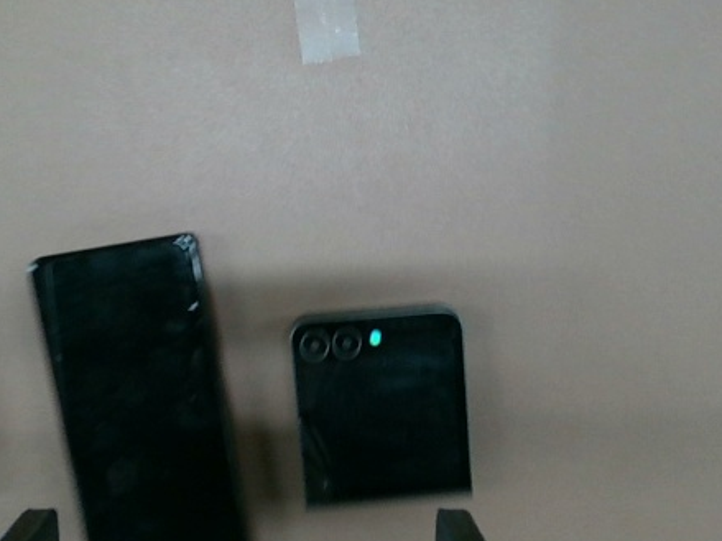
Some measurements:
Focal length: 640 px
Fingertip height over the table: 117 millimeters
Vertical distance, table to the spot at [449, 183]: 0 millimeters
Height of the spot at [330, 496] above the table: 16 millimeters
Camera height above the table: 270 millimeters
